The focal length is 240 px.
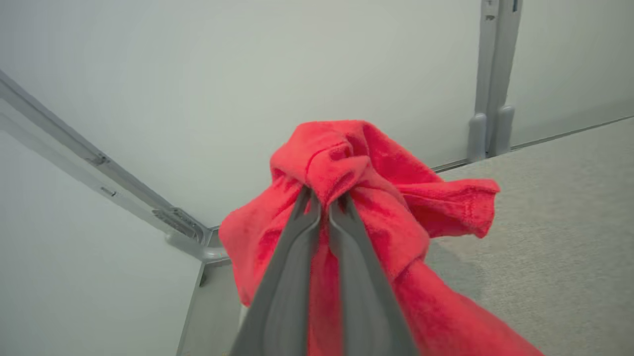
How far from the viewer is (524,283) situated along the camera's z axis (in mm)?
245

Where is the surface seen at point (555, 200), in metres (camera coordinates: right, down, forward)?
(0.295, 0.040, 0.288)

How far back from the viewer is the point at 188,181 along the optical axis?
75.2cm

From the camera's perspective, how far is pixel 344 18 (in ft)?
1.46

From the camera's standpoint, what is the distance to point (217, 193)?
2.600 ft

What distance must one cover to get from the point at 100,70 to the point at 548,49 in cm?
96.3

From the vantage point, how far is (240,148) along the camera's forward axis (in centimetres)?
65.9

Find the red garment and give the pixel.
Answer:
[386, 217]

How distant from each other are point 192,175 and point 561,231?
81.2 cm

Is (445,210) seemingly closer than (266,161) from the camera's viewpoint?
Yes

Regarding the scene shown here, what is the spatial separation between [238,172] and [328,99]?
357 millimetres

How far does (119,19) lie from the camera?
0.43 meters

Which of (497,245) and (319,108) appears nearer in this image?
(497,245)

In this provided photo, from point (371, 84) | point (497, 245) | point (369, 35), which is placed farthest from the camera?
point (371, 84)

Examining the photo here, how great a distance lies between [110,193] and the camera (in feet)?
2.02

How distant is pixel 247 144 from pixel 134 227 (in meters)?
0.43

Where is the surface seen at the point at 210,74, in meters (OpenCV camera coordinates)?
(-0.231, -0.203, 0.512)

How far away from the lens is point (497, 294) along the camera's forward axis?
248 mm
